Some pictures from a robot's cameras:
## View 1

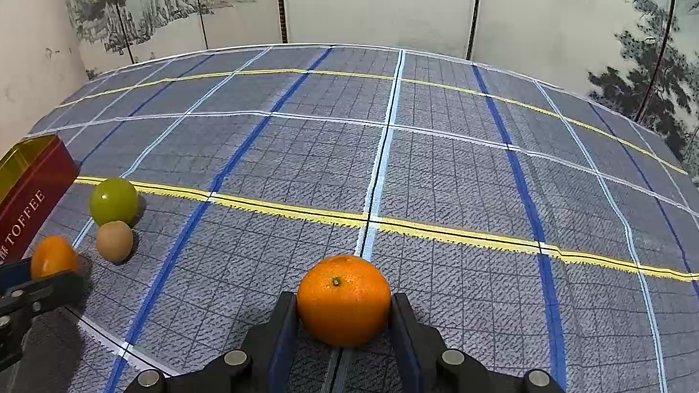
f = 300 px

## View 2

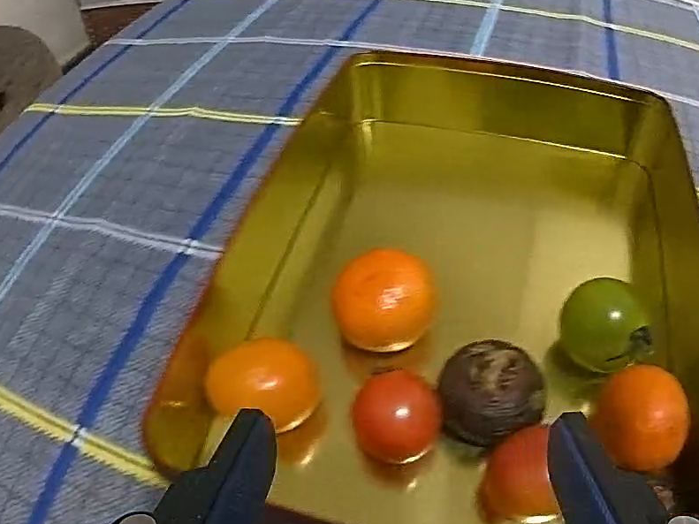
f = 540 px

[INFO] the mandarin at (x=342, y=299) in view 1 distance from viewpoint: 10.6cm.
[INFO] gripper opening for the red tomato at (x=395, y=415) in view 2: 3.0cm.
